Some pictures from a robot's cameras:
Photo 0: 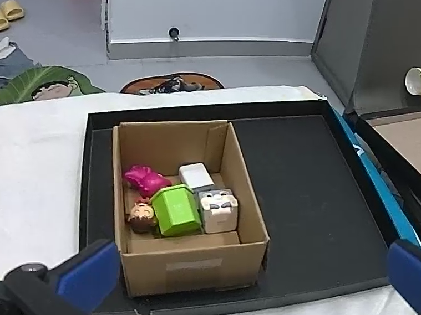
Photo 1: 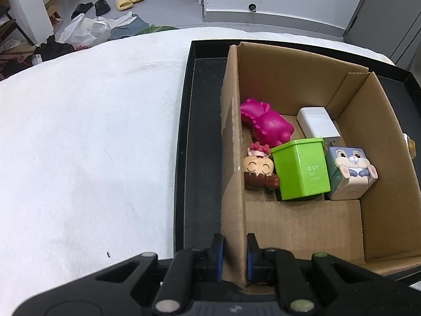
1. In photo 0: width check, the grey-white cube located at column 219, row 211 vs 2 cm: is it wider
Yes.
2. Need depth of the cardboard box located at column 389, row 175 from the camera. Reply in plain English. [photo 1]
Along the camera's viewing axis, the cardboard box located at column 389, row 175 is 18.6 cm out.
